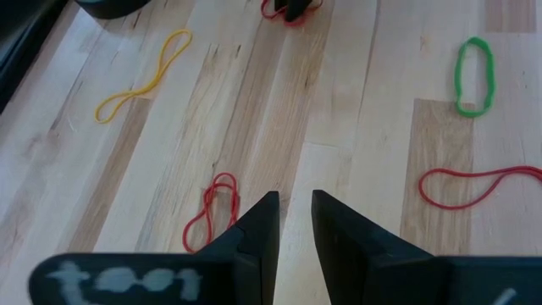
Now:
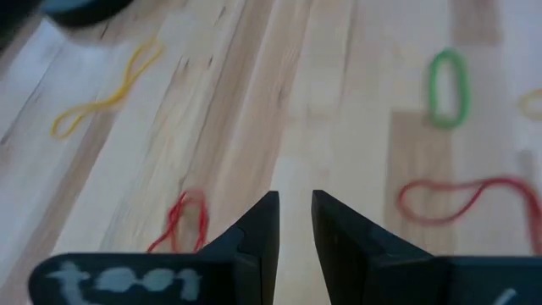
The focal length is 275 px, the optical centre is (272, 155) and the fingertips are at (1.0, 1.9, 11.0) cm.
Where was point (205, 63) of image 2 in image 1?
[233, 50]
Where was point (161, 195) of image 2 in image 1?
[196, 177]
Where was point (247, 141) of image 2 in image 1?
[275, 127]
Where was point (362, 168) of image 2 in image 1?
[384, 155]
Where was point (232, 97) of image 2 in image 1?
[260, 84]
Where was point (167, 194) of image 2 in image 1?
[202, 177]
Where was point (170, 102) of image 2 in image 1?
[202, 88]
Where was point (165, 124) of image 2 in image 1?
[197, 110]
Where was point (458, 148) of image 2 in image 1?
[481, 137]
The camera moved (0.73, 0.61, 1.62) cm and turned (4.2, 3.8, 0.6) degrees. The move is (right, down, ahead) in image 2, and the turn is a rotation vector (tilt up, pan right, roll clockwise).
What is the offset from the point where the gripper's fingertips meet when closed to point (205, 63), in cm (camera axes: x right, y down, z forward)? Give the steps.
Same point in image 1: (233, 50)
Lens distortion: small
With the camera's turn undone = (233, 50) rotated by (-4.2, -3.8, -0.6) degrees = (214, 72)
Disparity in x = 214 - 205 = 9 px, too small to triangulate
Depth by eye ≈ 29.2 cm
Right of the camera ≈ -7.2 cm
Down from the camera ≈ -9.9 cm
Offset = (right, down, depth) - fingertips = (-7.2, -9.9, 29.2) - (1.0, 1.9, 11.0) = (-8.2, -11.8, 18.2) cm
Between the fingers? no
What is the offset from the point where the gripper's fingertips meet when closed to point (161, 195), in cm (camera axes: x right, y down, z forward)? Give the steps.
Same point in image 1: (196, 177)
Lens distortion: small
With the camera's turn undone = (196, 177) rotated by (-4.2, -3.8, -0.6) degrees = (176, 199)
Disparity in x = 176 - 161 = 15 px
Pixels from centre = 176 - 272 = -96 px
Depth = (focal length · move right - pixels from centre · move ahead) / disparity = (275 · 0.73 - (-96) · 1.62) / 15 = (200.75 - (-155.52)) / 15 = 356.27 / 15 = 23.8 cm
Right of the camera = (x - centre x) · depth / focal length = (161 - 272) · 23.8 / 275 = -9.6 cm
Down from the camera = (y - centre y) · depth / focal length = (195 - 155) · 23.8 / 275 = 3.5 cm
Offset = (right, down, depth) - fingertips = (-9.6, 3.5, 23.8) - (1.0, 1.9, 11.0) = (-10.6, 1.6, 12.8) cm
Between the fingers? no
